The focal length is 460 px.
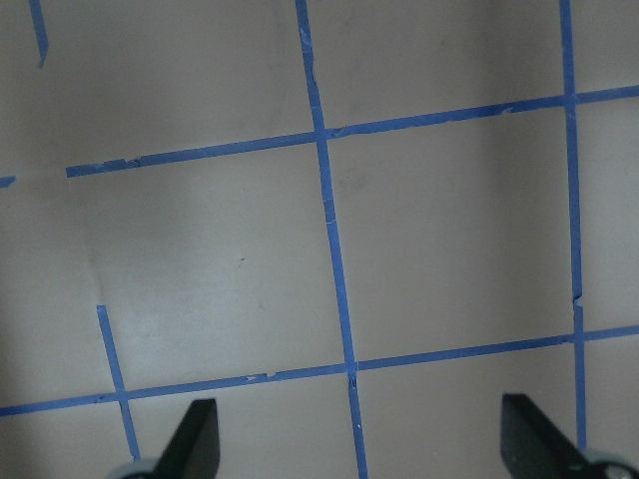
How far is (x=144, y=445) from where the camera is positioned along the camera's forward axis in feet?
1.656

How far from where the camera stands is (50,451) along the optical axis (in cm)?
50.7

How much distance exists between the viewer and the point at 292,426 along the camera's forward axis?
0.499 m

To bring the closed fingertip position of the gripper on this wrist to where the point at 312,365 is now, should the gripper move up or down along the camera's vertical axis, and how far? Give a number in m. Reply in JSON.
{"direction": "down", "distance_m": 0.075}

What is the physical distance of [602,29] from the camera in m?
0.423

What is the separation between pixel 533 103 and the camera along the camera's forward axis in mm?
436

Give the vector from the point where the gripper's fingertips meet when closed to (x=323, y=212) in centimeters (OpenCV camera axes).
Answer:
(-0.9, -8.5, 29.7)

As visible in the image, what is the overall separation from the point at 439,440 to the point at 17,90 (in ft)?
1.815

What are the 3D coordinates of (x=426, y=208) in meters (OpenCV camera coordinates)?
(0.103, -0.031, 0.455)

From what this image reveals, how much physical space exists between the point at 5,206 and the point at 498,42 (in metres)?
0.499

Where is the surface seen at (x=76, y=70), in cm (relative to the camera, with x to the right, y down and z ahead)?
(-23.0, -15.9, 43.4)

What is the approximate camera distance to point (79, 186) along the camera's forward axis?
45.4cm

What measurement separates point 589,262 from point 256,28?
396mm

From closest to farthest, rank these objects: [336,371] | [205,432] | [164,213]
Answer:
[205,432]
[164,213]
[336,371]

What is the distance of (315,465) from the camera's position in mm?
508

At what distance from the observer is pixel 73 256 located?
467 millimetres

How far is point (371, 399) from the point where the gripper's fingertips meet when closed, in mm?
354

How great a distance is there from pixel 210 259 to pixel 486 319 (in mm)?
288

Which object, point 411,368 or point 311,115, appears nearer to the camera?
point 311,115

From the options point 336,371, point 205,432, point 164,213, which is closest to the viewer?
point 205,432

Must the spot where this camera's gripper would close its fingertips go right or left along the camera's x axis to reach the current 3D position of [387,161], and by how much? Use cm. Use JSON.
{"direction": "right", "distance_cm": 5.2}

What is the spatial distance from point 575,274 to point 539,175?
4.30 inches

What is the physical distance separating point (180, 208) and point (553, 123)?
36.8cm

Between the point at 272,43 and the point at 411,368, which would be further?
the point at 411,368

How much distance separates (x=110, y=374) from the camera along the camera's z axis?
0.490 metres

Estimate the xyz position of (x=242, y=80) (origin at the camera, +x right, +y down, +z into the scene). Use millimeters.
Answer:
(-74, -149, 434)

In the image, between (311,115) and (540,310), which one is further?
(540,310)
